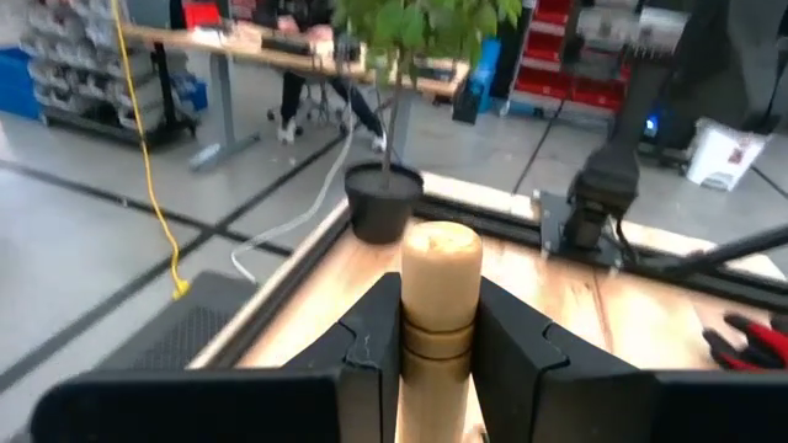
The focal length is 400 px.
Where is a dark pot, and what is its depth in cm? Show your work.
Pixel: (382, 204)
Edge pixels: (349, 203), (414, 203)
Size in pixels = 414 − 349 = 65 px
Actual size ≈ 9.5 cm
Depth = focal length × actual size ÷ size in pixels = 400 × 9.5 ÷ 65 = 58.5 cm
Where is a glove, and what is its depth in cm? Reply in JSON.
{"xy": [761, 356], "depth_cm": 45.8}
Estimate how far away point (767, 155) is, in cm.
406.7
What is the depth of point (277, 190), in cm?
240.2
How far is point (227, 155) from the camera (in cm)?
269.4
